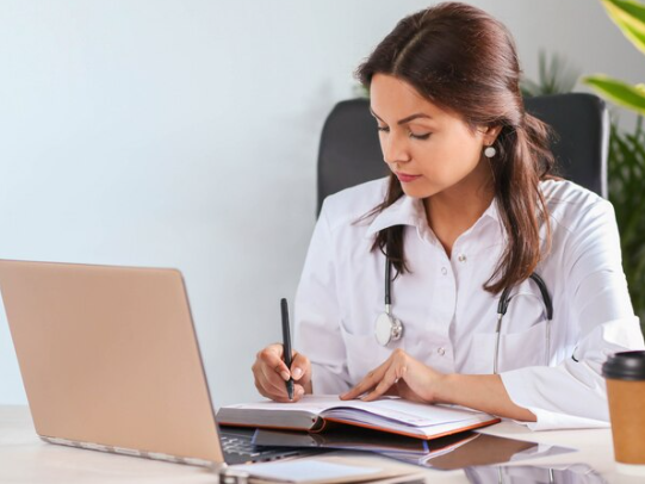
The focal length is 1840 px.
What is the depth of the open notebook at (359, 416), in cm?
213.9
